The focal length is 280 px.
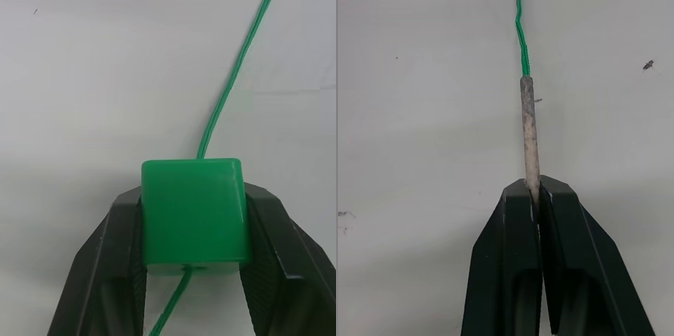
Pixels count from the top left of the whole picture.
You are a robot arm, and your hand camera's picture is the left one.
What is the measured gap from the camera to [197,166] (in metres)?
0.08

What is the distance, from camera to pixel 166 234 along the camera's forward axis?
0.234 feet

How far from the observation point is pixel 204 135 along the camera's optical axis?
0.12 meters

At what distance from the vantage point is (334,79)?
120 millimetres

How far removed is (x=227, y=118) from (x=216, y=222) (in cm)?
5.8

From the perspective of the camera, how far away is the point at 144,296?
78 mm

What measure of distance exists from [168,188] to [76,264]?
0.03m

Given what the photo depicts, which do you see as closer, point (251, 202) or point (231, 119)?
point (251, 202)

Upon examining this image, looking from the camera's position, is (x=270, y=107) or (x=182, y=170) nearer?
(x=182, y=170)

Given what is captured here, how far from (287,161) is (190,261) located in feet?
0.22

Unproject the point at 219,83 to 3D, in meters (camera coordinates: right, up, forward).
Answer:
(0.023, 0.037, 0.121)

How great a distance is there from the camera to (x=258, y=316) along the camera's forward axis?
70 millimetres

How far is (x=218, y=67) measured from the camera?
123 mm

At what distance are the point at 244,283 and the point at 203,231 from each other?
0.93 inches

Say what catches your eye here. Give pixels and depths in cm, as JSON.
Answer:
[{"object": "dark green block", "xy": [194, 210], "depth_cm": 7.3}]

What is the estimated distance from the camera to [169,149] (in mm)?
115

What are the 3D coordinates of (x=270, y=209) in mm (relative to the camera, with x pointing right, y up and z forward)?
(27, -11, 73)

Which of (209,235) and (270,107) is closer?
(209,235)
